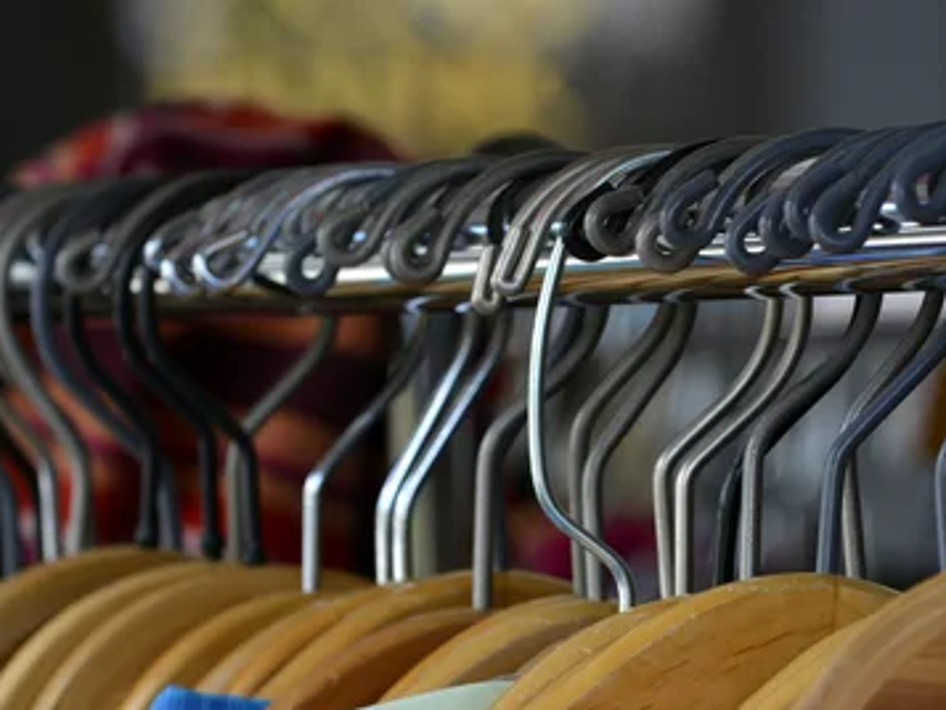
Question: Between the spot at pixel (131, 274) and the spot at pixel (907, 147), which is at greater depth? Answer in a sentence.
Answer: As for the spot at pixel (131, 274) and the spot at pixel (907, 147), the farther away is the spot at pixel (131, 274).

Question: Could you tell me how far apart the shiny metal hook at pixel (541, 433) and the spot at pixel (907, 147) really are? Reply in plain English.
Answer: Straight-line distance, the shiny metal hook at pixel (541, 433) to the spot at pixel (907, 147): 16.1 centimeters.

Question: The shiny metal hook at pixel (541, 433): less than 50 centimeters from camera? Yes or no?
Answer: no

Question: does the spot at pixel (290, 210) sit closer to the lens than the spot at pixel (936, 676) does
Yes or no?
Answer: no

Question: What's the distance between the spot at pixel (131, 274) and the spot at pixel (936, 676)? Answer in a sentence.
Answer: As the crow flies, the spot at pixel (131, 274) to the spot at pixel (936, 676) is 44.4 centimeters.

